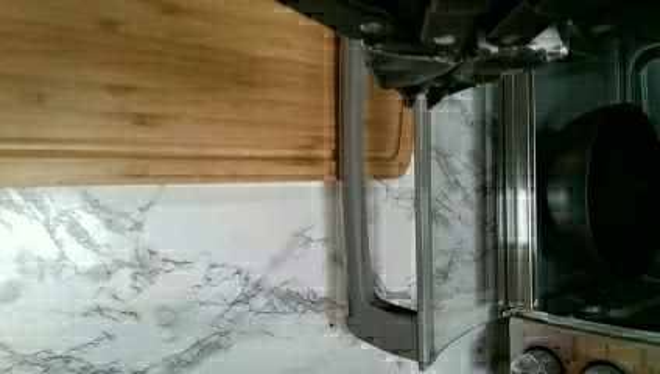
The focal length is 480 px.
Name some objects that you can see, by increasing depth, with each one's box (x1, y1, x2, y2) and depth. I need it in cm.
1. wooden cutting board: [0, 0, 412, 185], 25.7 cm
2. black frying pan: [545, 103, 660, 280], 47.6 cm

